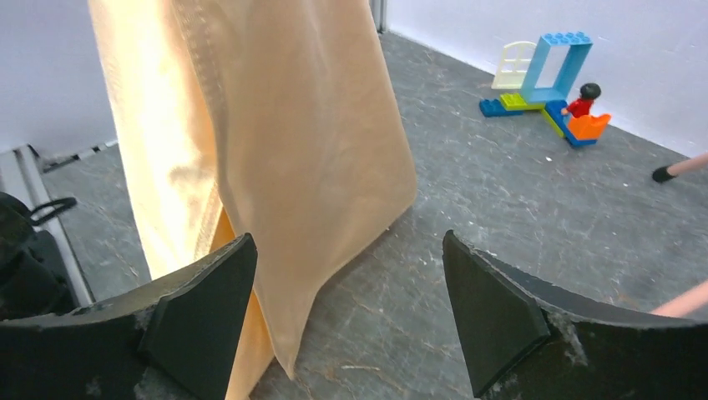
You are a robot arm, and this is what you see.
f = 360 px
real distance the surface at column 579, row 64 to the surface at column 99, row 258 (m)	0.687
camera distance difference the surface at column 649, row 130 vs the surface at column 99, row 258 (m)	0.144
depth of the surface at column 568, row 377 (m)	0.063
